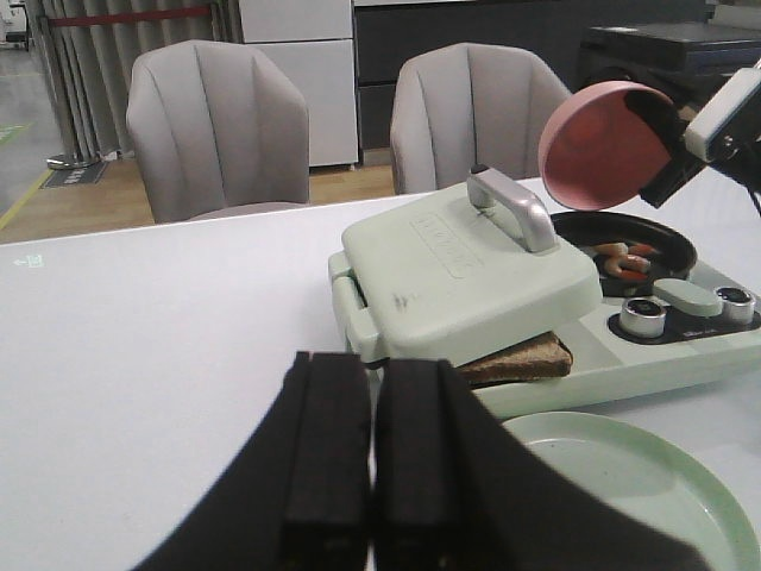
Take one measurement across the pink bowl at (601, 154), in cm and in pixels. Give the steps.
Real size ≈ 12.2 cm
Edges: (605, 82), (605, 207)
Size in the image = 207 - 82 = 125 px
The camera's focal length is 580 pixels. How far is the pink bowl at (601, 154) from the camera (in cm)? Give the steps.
Distance = focal length × real size / size in the image = 580 × 12.2 / 125 = 56.6 cm
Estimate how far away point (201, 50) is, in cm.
163.6
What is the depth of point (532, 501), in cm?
6.8
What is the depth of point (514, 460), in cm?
7.8
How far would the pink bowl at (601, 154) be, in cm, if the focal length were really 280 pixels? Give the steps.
Distance = focal length × real size / size in the image = 280 × 12.2 / 125 = 27.3 cm
